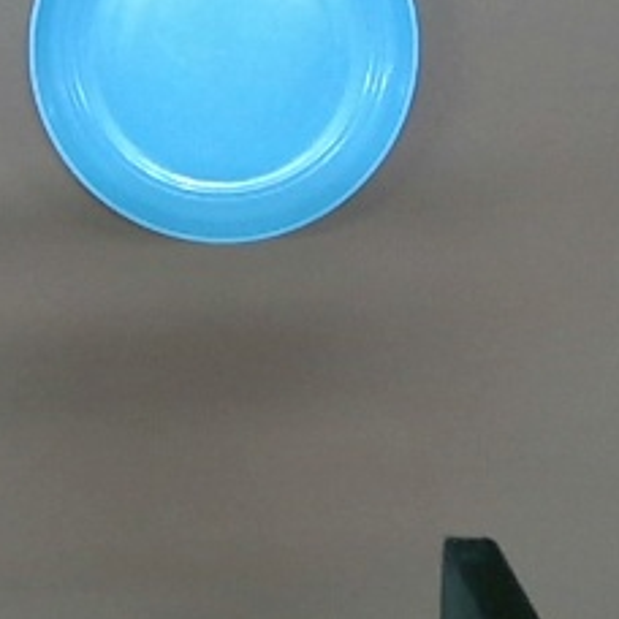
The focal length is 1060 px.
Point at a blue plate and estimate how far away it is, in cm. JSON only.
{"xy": [226, 9], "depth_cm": 54.9}
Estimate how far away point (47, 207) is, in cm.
57.4
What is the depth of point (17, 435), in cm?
59.7
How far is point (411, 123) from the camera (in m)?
0.570
